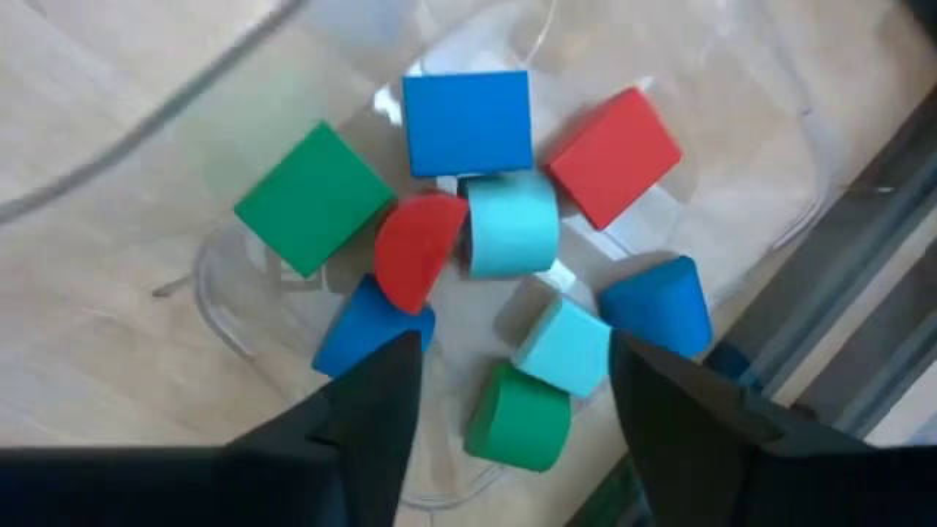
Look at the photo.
If I exchange the positions of the red cube @ (615, 157) and the green cube @ (315, 198), which way does the green cube @ (315, 198) travel in this photo, right or left?
right

Seen from the camera, does reaching the red cube @ (615, 157) from its right put the hand between the blue cube @ (466, 123) and the red cube @ (615, 157)?
no

Tapping the green cube @ (315, 198) on its left side as the camera sees it: will that move the green cube @ (315, 198) away from the blue cube @ (466, 123)?
no

